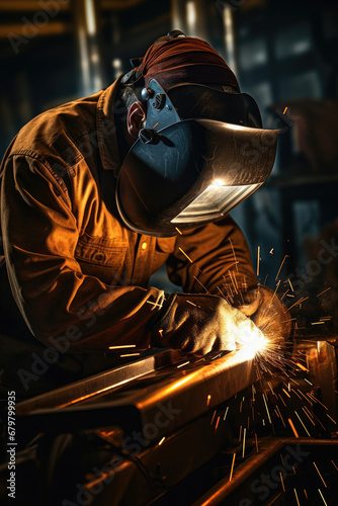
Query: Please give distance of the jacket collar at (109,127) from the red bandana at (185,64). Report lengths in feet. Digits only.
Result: 0.7
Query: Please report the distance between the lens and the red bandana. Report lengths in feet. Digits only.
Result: 4.8
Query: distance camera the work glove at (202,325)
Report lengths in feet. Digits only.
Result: 4.7
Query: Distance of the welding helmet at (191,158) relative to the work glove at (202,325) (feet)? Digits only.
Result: 1.0
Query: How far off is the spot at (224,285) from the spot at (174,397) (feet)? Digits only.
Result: 1.9
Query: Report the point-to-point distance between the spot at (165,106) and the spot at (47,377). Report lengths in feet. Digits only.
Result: 1.9
